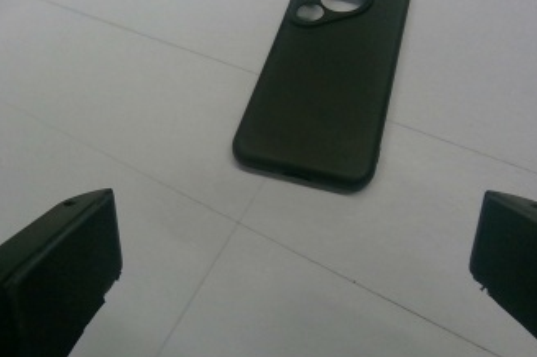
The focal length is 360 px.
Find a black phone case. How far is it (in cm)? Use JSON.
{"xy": [308, 135], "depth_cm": 19.5}
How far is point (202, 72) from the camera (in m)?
0.237
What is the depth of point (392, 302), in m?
0.161
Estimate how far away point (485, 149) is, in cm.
18.7
